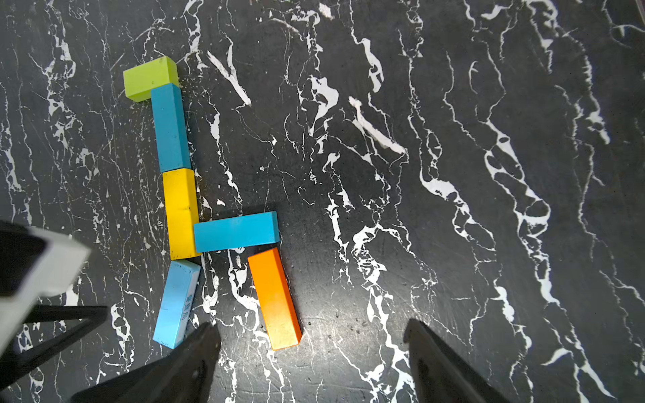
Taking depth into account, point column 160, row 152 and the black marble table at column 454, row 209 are 307mm apart.
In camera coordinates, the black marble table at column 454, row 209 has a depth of 205mm.
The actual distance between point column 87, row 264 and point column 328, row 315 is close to 311mm.
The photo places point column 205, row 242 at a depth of 239mm.
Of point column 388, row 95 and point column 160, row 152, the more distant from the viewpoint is point column 160, row 152.
